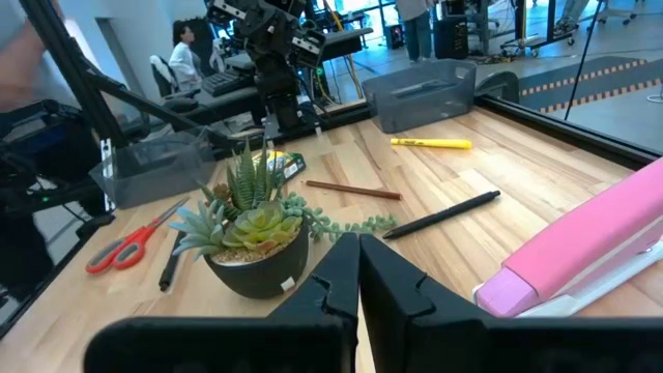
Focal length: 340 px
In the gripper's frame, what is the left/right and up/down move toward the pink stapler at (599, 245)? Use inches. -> 6.4in right; 2.1in down
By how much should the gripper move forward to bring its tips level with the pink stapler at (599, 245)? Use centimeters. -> ~9.1cm
